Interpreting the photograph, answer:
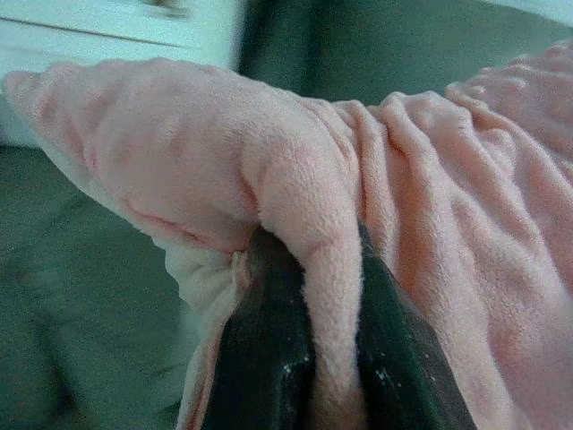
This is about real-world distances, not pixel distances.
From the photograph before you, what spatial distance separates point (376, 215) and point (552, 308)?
0.163 ft

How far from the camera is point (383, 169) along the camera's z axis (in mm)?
114

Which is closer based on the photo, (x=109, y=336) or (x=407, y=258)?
(x=407, y=258)

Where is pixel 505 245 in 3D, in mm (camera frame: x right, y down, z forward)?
(60, 9, 102)

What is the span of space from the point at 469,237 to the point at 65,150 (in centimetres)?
13.0

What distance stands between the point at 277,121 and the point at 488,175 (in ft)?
0.27

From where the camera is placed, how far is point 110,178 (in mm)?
107

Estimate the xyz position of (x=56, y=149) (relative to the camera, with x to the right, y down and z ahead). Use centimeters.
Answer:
(-8.1, -2.3, 12.5)

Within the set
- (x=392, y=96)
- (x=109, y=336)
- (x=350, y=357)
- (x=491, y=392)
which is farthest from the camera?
(x=109, y=336)

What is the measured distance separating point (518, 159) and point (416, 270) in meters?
0.08

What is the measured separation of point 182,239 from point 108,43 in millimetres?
407

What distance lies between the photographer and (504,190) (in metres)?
0.12

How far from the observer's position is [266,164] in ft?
0.24

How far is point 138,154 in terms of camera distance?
0.326ft

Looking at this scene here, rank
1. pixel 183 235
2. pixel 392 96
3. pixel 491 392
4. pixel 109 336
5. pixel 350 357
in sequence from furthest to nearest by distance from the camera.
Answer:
pixel 109 336, pixel 392 96, pixel 183 235, pixel 491 392, pixel 350 357

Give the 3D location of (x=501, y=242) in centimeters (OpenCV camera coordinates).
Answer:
(6.0, 0.8, 10.3)

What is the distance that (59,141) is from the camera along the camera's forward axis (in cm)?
12.1

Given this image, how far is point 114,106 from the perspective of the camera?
11.1 centimetres

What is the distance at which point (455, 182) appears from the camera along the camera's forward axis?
0.12 m

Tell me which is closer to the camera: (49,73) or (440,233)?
(440,233)

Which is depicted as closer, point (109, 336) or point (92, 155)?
point (92, 155)

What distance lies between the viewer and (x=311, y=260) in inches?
2.48

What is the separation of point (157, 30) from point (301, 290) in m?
0.44
